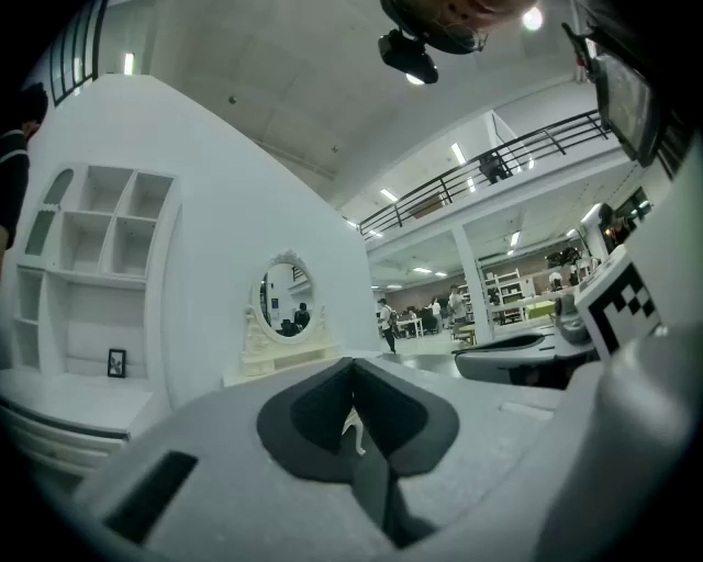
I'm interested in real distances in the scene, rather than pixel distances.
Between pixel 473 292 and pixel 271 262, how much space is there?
10.016ft

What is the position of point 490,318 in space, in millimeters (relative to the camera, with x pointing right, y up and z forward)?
(2416, -701, 2351)

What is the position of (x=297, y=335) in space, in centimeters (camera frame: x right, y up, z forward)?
(-40.3, -42.3, 116.5)

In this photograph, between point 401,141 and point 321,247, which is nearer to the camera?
point 321,247

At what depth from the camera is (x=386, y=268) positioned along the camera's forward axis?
5235 millimetres

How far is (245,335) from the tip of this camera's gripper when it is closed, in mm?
1111

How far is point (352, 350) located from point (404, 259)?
3882mm

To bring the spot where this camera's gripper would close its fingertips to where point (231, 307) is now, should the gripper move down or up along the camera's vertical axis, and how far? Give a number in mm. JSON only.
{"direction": "down", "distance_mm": 134}

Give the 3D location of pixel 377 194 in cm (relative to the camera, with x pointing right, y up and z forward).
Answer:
(88.6, 287.0, 527.9)

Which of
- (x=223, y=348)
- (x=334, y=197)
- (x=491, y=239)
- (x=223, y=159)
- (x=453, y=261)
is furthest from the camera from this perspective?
(x=334, y=197)

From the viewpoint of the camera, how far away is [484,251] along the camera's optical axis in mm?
3764

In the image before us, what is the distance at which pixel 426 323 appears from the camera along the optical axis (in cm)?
505.8

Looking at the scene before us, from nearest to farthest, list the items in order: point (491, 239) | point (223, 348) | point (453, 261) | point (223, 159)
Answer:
point (223, 348), point (223, 159), point (491, 239), point (453, 261)

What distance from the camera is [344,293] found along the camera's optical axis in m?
1.62

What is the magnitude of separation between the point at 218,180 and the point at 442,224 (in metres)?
3.47

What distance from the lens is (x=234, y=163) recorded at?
1089 millimetres

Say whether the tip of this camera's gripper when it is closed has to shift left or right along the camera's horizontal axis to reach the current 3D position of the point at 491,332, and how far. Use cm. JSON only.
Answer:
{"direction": "right", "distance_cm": 246.8}

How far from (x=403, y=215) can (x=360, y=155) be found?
2346 millimetres

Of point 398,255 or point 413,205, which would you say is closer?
point 413,205

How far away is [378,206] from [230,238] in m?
5.55

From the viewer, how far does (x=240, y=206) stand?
1.08 m

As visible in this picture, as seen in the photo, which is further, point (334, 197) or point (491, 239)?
point (334, 197)

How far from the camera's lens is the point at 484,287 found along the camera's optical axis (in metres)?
2.44

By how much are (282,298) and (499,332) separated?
378.3cm

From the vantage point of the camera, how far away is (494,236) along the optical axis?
3130 mm

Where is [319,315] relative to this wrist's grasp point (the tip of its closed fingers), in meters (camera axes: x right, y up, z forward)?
(-0.274, -0.252, 1.225)

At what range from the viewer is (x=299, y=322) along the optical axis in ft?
4.08
